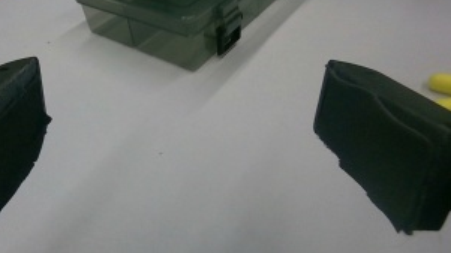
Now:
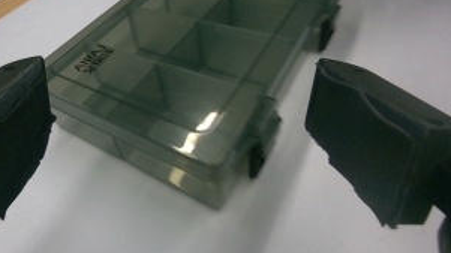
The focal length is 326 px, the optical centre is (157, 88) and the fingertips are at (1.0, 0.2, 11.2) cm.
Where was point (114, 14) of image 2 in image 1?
out of view
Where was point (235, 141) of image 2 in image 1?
[204, 12]
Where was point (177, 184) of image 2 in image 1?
[169, 57]
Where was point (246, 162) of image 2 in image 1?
[215, 42]
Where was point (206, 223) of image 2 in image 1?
[184, 78]
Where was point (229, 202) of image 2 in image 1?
[202, 68]
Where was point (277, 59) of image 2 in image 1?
out of view
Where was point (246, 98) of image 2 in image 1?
out of view
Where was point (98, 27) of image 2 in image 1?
out of view
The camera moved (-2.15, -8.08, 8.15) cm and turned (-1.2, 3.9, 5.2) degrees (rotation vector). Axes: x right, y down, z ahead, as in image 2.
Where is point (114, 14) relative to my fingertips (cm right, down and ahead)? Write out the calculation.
In image 1: out of view, so can't triangulate
Depth by eye ≈ 24.0 cm
Right of the camera = (x - centre x) · depth / focal length = (114 - 157) · 24.0 / 326 = -3.2 cm
Down from the camera = (y - centre y) · depth / focal length = (14 - 88) · 24.0 / 326 = -5.4 cm
Offset = (right, down, depth) - fingertips = (-3.2, -5.4, 24.0) - (1.0, 0.2, 11.2) = (-4.2, -5.6, 12.8) cm
Is that point where the fingertips would close? no
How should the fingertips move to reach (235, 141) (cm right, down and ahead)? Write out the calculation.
In image 1: (204, 12)
Lens distortion: small
Corrected for the turn = (204, 12) rotated by (1.2, -3.9, -5.2) degrees = (174, 2)
Parallax in y = 2 - 141 = -139 px
Pixels from centre = 2 - 88 = -86 px
Depth = (focal length · move down - pixels from centre · move ahead) / parallax = (326 · (-8.08) - (-86) · 8.15) / (-139) = (-2634.08 - (-700.9)) / (-139) = -1933.18 / (-139) = 13.9 cm
Right of the camera = (x - centre x) · depth / focal length = (235 - 157) · 13.9 / 326 = 3.3 cm
Down from the camera = (y - centre y) · depth / focal length = (141 - 88) · 13.9 / 326 = 2.3 cm
Offset = (right, down, depth) - fingertips = (3.3, 2.3, 13.9) - (1.0, 0.2, 11.2) = (2.3, 2.1, 2.7) cm
Is that point where the fingertips would close? no
